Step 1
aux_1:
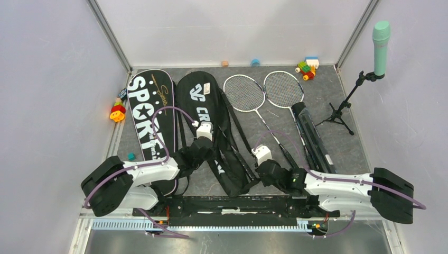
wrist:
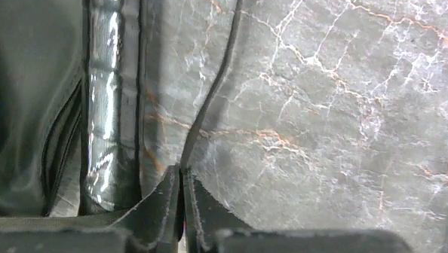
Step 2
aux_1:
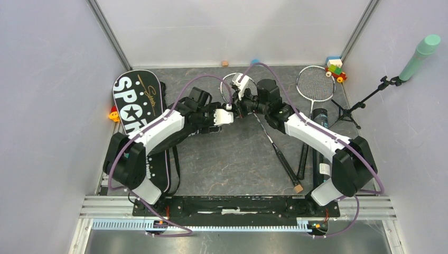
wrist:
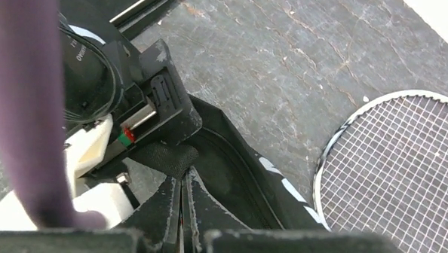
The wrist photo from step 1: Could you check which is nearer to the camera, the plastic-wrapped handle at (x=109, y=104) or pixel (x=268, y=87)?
It's the plastic-wrapped handle at (x=109, y=104).
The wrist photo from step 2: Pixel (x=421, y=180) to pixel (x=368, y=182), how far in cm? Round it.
Close to 6 cm.
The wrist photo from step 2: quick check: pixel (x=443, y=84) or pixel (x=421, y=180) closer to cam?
Going with pixel (x=421, y=180).
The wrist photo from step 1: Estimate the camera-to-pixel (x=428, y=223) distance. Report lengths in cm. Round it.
Close to 17 cm.
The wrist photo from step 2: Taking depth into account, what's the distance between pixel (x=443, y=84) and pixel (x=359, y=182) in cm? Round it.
They're about 18 cm apart.
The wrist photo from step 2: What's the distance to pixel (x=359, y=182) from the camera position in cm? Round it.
Approximately 38 cm.
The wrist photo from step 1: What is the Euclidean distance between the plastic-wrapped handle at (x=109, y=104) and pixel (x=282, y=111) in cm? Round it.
8 cm or so.
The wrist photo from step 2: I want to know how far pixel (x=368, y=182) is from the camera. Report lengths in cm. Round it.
It's roughly 38 cm from the lens.
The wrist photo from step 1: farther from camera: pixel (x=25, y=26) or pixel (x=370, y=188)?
That would be pixel (x=370, y=188).
